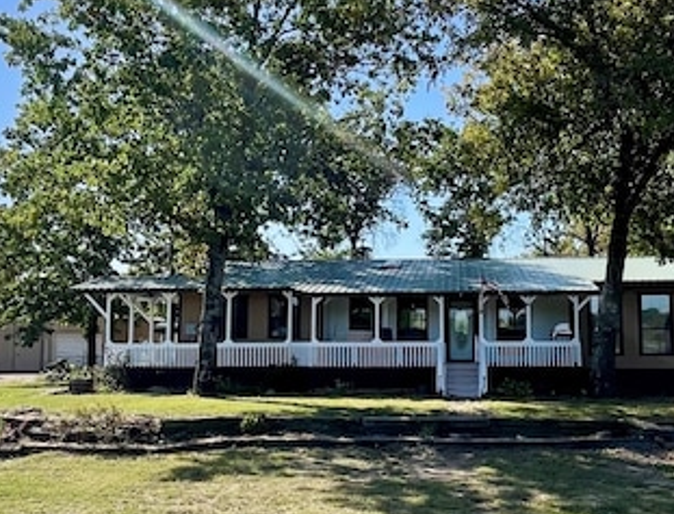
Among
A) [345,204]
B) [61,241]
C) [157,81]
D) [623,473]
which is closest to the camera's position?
[623,473]

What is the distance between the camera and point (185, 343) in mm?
21798

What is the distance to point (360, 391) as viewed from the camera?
19.5m

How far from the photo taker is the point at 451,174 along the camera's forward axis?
68.3 ft

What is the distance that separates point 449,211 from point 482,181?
1302 centimetres

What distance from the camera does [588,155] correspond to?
1674 centimetres

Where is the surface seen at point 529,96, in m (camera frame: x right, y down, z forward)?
(3.93, -3.25, 15.05)

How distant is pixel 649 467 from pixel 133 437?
7.30 m

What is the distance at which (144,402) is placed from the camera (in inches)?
670

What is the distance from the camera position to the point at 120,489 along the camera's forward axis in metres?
8.70

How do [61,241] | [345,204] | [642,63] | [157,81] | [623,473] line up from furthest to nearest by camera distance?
[61,241], [345,204], [157,81], [642,63], [623,473]

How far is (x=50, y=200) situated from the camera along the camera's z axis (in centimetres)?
1834

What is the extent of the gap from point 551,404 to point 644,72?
7.12 m

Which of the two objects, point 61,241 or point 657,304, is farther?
point 61,241

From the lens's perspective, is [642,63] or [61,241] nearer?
[642,63]

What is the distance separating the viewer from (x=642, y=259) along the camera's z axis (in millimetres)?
21702

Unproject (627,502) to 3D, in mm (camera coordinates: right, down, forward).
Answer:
(3033, 2556, 7605)

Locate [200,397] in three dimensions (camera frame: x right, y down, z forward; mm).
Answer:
(-3115, 3283, 18031)

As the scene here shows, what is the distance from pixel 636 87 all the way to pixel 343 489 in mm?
9291

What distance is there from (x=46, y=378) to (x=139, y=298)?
5920 millimetres

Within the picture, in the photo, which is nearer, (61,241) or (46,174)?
(46,174)

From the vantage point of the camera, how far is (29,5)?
17.7 metres

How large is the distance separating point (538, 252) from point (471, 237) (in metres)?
9.80
